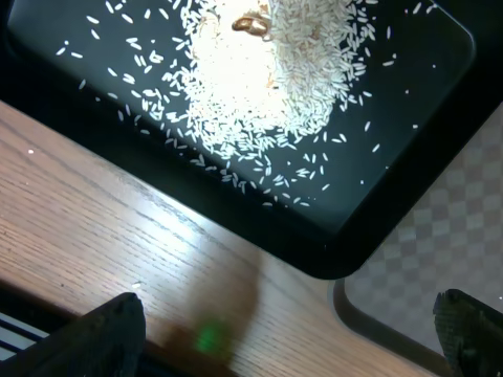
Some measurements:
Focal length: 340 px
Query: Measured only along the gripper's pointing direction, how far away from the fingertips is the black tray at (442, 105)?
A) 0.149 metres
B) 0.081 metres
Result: A
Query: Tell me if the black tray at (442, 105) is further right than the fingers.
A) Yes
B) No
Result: A
